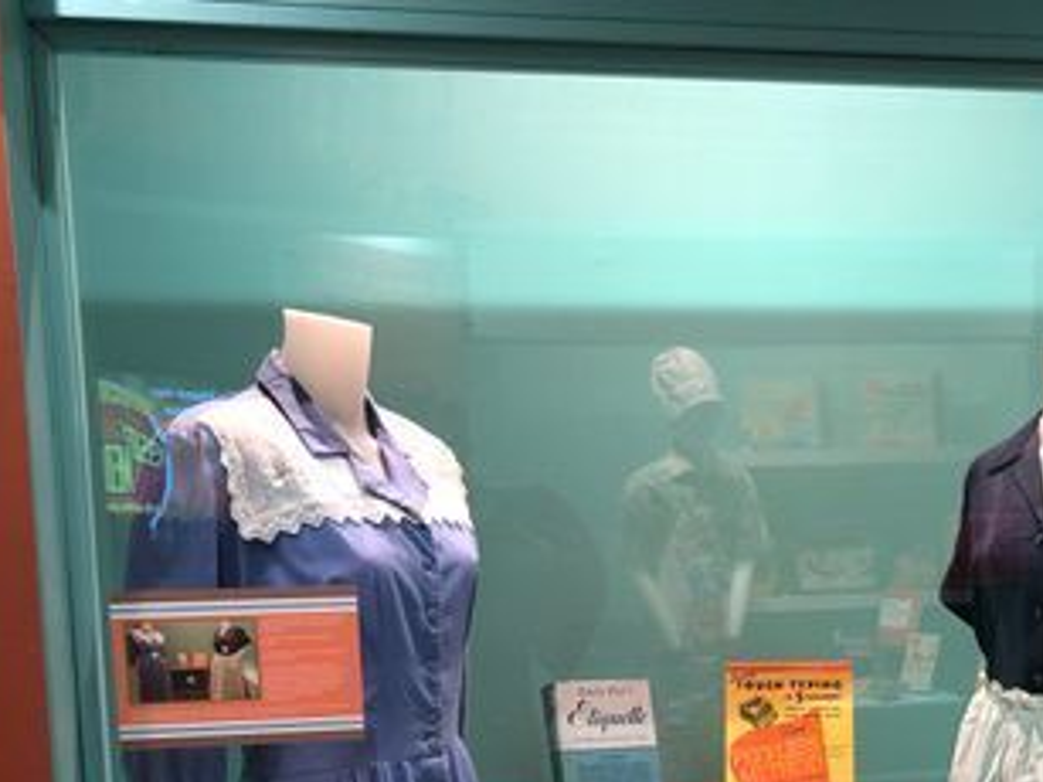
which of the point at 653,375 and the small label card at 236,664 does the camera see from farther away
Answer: Farther: the point at 653,375
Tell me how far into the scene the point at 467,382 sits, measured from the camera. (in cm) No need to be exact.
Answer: Close to 355 cm.
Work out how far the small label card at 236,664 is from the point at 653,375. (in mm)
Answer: My estimate is 1124 mm.
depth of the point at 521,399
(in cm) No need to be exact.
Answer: Close to 361 cm.
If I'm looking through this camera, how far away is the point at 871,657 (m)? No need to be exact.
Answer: The camera is 3.72 m from the point at 871,657.
